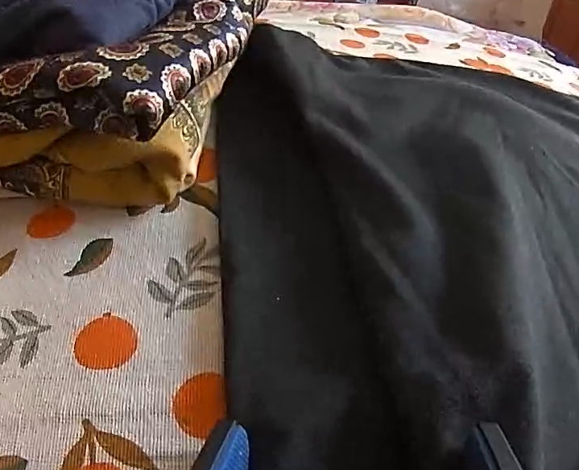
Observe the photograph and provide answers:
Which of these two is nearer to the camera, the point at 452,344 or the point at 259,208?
the point at 452,344

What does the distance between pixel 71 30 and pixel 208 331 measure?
0.11 metres

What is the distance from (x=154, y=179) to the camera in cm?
18.1

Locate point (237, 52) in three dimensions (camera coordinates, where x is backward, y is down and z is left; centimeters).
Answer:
(-20.7, -8.1, 2.4)

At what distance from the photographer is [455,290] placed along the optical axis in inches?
6.03

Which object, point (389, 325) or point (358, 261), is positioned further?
point (358, 261)

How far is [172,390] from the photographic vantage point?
134mm

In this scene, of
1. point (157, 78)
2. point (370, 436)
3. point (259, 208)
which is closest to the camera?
point (370, 436)

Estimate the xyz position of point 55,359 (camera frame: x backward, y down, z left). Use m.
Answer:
(-0.138, 0.035, 0.074)

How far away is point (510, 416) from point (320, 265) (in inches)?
3.18

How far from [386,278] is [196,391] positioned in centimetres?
7.0

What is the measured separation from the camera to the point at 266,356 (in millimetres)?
142

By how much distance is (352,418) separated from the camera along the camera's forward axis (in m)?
0.13

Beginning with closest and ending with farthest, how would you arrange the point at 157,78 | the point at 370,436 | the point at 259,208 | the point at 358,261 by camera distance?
the point at 370,436 → the point at 157,78 → the point at 358,261 → the point at 259,208

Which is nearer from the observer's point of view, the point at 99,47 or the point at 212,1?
the point at 99,47

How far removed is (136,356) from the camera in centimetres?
14.2

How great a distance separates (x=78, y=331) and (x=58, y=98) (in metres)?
0.07

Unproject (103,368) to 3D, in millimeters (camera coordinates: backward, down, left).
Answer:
(-137, 38, 57)

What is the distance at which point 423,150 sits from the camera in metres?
0.21

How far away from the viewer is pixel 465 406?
121mm

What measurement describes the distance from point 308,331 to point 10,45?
0.486 feet

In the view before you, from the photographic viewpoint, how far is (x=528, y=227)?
183 millimetres

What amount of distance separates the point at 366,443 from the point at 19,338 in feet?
0.37
